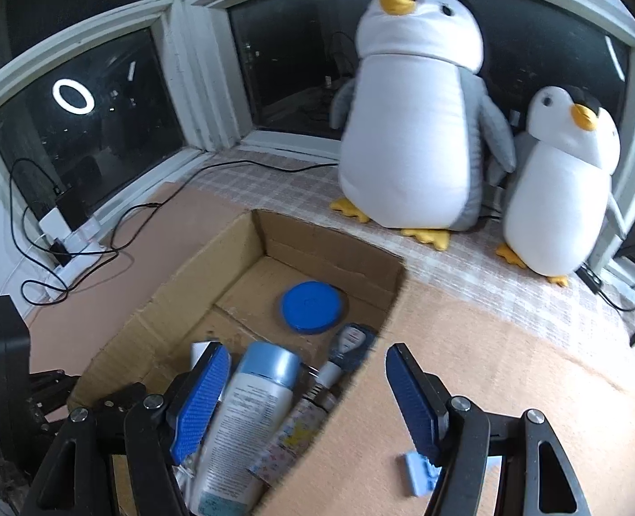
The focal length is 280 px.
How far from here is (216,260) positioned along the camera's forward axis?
24.6cm

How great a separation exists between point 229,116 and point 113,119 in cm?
24.2

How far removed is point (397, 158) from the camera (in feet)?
0.818

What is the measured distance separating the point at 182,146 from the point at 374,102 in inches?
18.41

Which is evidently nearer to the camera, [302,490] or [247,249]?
[302,490]

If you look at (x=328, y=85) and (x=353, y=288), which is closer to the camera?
(x=353, y=288)

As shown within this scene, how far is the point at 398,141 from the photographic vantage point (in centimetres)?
24.0

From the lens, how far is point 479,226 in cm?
31.3

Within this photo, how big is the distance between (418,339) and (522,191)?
0.184 metres

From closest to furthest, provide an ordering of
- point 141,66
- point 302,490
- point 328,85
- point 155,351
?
point 302,490, point 155,351, point 141,66, point 328,85

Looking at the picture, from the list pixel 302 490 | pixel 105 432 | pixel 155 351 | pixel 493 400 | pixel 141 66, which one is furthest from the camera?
pixel 141 66

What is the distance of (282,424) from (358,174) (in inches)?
9.92

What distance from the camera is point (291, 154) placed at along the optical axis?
1.571ft

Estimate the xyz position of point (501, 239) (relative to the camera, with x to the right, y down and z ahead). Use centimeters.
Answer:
(23.2, -2.6, 29.3)

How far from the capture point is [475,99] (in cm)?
19.9

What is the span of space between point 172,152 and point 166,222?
0.238m

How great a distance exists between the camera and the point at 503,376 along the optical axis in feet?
0.597

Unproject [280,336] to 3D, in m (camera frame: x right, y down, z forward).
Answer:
(-0.032, 0.067, 0.229)

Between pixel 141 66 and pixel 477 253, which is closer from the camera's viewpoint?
pixel 477 253

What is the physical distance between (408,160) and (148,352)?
0.979 feet

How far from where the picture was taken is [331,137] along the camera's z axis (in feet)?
1.502

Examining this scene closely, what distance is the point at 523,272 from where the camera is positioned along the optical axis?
25.5cm

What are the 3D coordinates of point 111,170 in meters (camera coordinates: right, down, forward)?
(-0.398, -0.178, 0.411)
